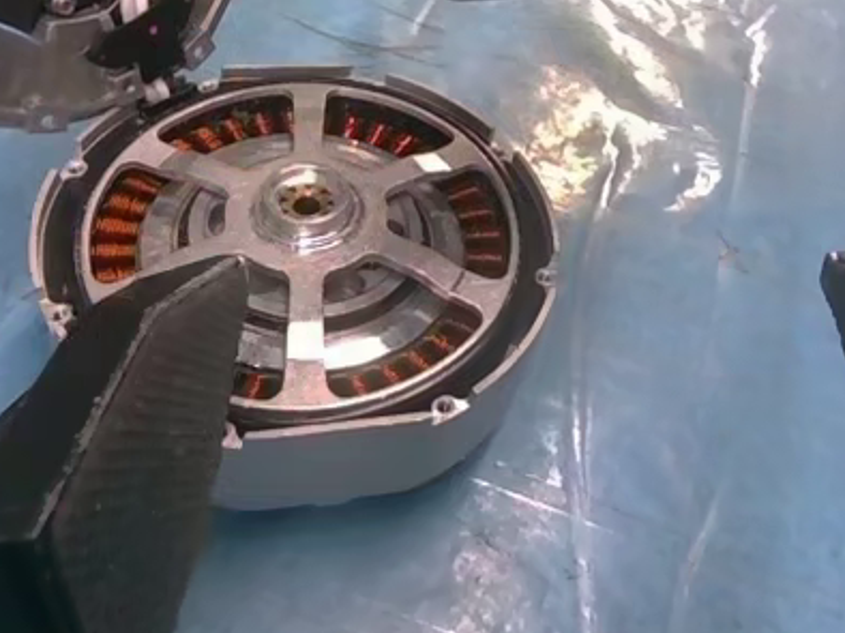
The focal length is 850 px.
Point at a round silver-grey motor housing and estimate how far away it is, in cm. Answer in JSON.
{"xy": [378, 445], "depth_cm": 13.2}
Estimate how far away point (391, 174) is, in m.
0.167
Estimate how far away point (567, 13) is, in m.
0.276
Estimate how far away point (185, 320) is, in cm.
8.5
